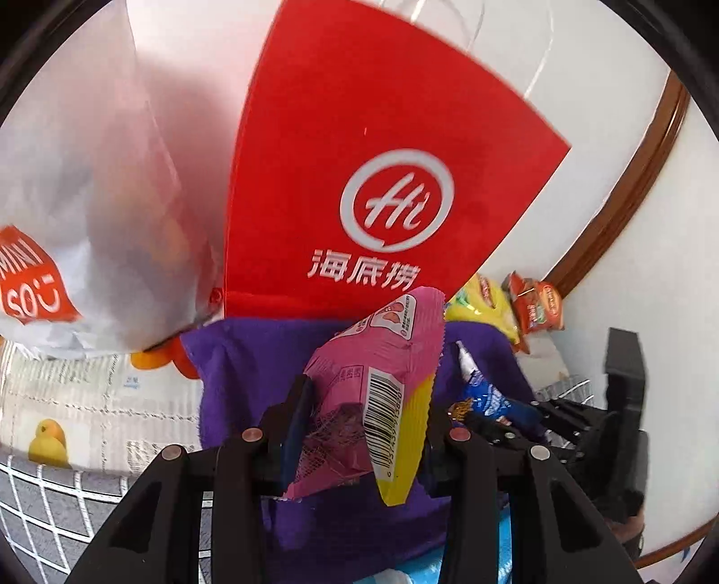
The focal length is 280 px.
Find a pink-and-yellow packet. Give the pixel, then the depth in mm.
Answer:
(372, 395), 93 mm

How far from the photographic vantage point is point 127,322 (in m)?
0.149

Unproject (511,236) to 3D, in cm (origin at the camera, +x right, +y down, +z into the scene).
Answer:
(27.3, -13.0, 41.2)

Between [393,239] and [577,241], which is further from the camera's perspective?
[577,241]

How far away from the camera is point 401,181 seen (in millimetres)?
166

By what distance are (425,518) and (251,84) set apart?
32.0 cm

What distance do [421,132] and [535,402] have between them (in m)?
0.245

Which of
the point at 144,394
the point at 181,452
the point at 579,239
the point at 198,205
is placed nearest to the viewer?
the point at 181,452

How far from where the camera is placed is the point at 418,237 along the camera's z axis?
0.208m

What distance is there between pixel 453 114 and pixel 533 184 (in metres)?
0.099

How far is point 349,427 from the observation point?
0.331ft

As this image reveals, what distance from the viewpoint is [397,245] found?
211 mm

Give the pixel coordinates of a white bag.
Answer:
[104, 203]

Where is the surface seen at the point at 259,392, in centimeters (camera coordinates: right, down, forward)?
(-7.7, 6.5, 20.8)

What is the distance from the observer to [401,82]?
109mm

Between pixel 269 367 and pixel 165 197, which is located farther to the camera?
pixel 269 367

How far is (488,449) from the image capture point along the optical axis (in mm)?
67

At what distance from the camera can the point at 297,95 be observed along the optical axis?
107 mm

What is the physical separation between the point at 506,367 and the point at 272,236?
0.309 metres
